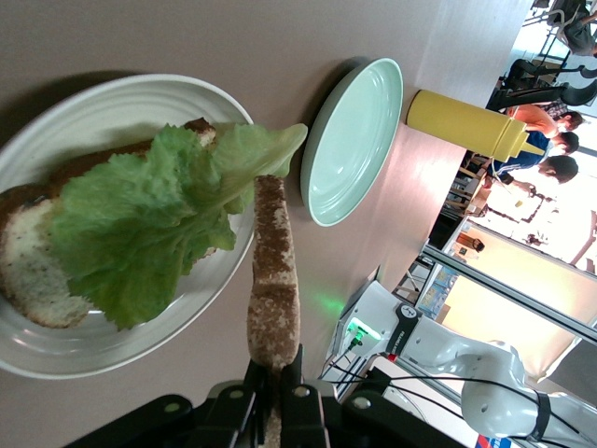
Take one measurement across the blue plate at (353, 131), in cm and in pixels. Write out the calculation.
Physical span ~ 18.6 cm
Edges: (317, 222), (382, 59)
Apparent span = sqrt((382 - 317)**2 + (222 - 59)**2) = 175 px
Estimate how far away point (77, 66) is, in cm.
17.1
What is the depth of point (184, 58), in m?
0.214
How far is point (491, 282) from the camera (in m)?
1.379
